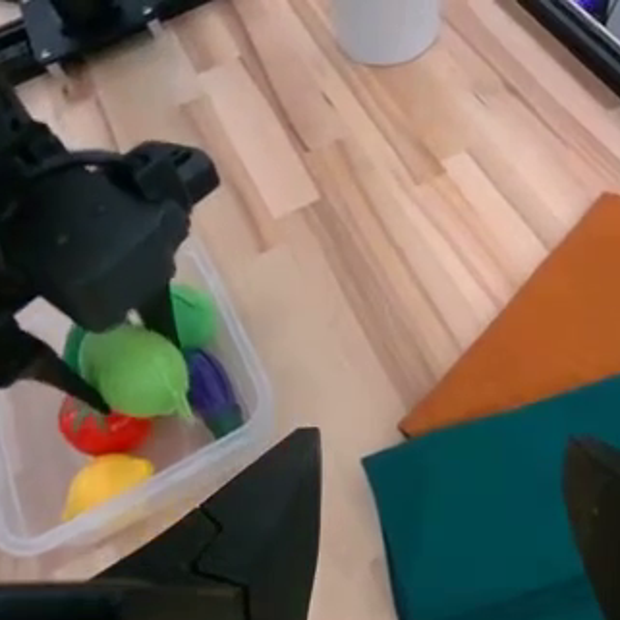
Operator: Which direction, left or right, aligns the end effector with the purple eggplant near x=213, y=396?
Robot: left
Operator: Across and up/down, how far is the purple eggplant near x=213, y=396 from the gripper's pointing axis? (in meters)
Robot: left 0.114 meters and down 0.108 meters
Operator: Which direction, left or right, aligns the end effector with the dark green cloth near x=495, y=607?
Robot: right
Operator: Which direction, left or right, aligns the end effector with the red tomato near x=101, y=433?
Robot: left
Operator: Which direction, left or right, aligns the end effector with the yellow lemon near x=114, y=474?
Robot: left
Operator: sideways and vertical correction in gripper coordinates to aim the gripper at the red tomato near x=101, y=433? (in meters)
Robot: left 0.179 meters and down 0.123 meters
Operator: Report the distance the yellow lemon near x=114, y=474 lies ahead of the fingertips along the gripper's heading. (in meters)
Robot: about 0.225 meters
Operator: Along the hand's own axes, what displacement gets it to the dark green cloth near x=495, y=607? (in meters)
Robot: right 0.052 meters, down 0.186 meters and forward 0.167 meters
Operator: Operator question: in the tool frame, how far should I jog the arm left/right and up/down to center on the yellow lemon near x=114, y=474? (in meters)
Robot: left 0.166 meters and down 0.140 meters
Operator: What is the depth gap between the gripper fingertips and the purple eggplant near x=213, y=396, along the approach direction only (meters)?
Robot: about 0.264 meters
